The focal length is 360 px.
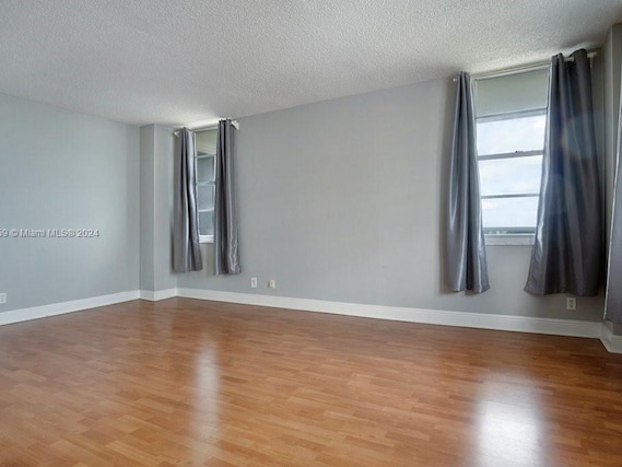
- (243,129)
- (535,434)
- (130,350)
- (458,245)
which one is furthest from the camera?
(243,129)

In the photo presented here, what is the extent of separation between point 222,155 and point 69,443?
4.02m

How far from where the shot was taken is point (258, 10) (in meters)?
2.61

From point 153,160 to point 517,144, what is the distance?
189 inches

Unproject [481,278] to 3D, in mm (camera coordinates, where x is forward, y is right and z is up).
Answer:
(3620, 1685, -442)

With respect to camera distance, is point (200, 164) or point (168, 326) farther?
point (200, 164)

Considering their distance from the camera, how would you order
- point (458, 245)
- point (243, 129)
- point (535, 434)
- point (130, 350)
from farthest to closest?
point (243, 129), point (458, 245), point (130, 350), point (535, 434)

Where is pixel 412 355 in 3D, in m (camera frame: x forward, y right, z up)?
(2.94, 0.82, -0.99)

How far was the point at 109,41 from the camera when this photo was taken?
9.71 feet

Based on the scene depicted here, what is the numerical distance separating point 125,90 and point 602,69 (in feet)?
15.5

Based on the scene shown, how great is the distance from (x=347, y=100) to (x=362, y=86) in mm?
327

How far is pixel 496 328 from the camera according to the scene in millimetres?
3646

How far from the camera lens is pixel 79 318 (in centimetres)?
430

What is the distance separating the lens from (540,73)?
3517mm

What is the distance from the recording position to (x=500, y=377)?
2.49 m

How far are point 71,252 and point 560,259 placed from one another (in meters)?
5.56

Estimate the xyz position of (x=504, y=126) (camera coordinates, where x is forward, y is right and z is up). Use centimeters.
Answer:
(368, 194, 108)

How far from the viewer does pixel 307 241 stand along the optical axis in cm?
468

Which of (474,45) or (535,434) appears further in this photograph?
(474,45)

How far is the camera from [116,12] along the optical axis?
102 inches

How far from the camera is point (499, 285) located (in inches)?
144

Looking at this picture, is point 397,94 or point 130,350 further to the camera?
point 397,94

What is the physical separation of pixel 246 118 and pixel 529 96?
3.44 meters
